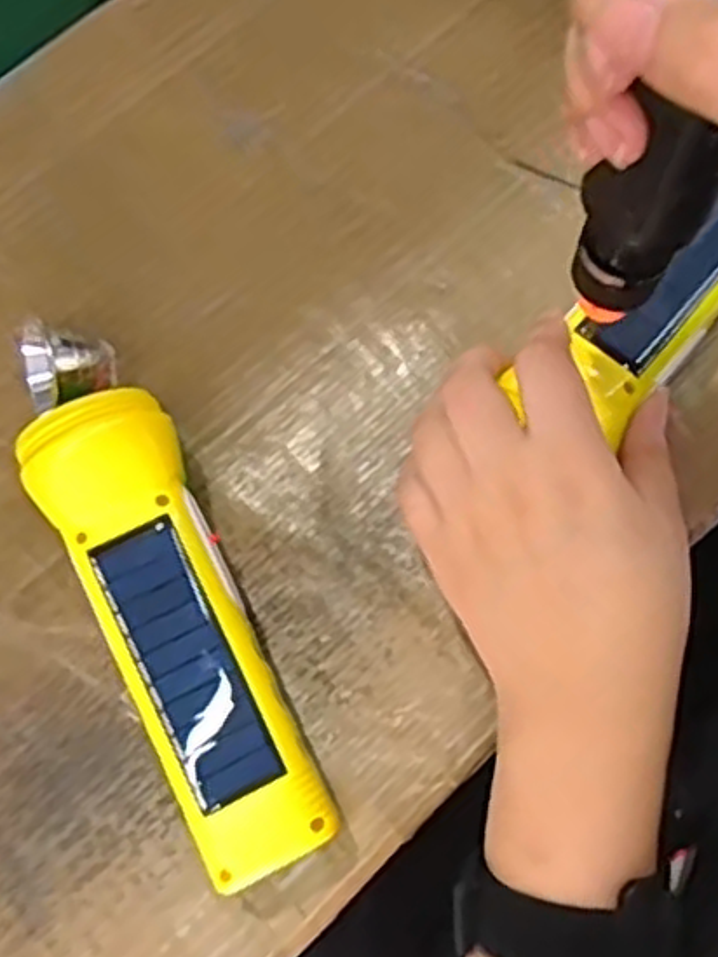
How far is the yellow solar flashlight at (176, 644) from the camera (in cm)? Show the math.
Edges: (35, 323), (292, 866)
Real size ≈ 20.5 cm
Apparent size = √((292 - 35)² + (866 - 323)²) = 601 px
Focal length ≈ 1010 px
Depth = focal length · real size / apparent size = 1010 · 20.5 / 601 = 34.5 cm
